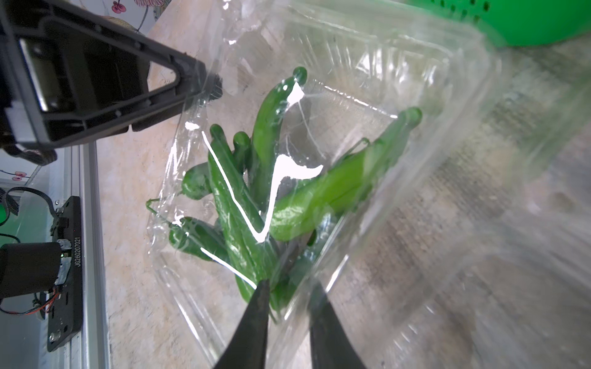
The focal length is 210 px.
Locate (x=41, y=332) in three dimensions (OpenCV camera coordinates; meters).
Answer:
(-0.369, 0.219, 0.310)

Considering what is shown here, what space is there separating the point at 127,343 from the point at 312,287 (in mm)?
255

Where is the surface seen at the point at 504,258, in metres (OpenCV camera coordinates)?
(0.109, 0.039, 0.104)

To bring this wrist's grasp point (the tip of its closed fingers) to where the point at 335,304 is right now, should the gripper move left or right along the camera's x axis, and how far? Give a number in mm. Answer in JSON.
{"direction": "right", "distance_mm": 30}

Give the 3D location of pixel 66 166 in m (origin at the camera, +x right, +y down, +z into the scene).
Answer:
(-0.433, -0.018, 0.403)

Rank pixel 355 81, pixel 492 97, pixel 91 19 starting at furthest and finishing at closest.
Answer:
pixel 355 81
pixel 492 97
pixel 91 19

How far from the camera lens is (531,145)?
4.26 inches

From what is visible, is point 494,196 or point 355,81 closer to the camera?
point 494,196

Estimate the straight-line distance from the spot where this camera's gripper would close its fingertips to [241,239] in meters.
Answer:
0.046

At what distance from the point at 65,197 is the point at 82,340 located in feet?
0.795

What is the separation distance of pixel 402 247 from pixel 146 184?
0.289 m

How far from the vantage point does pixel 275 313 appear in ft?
0.431

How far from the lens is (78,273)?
0.293m

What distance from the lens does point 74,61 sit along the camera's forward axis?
10.1 centimetres

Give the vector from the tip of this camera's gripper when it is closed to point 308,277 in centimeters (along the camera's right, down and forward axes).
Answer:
(1.2, 0.7, 3.3)

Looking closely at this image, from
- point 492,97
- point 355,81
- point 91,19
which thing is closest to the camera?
point 91,19

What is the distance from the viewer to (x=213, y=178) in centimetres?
14.2

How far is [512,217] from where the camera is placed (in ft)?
0.348

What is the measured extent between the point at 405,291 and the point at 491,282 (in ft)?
0.132

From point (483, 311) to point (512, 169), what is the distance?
7.1cm

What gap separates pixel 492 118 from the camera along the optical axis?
11.7 centimetres

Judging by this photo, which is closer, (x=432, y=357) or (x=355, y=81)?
(x=432, y=357)

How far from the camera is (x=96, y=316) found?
258 mm

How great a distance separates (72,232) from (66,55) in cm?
34.1

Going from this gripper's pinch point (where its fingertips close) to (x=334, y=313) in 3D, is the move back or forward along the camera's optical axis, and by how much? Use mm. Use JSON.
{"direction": "back", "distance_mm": 23}

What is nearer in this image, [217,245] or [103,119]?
[103,119]

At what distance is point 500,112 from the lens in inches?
4.59
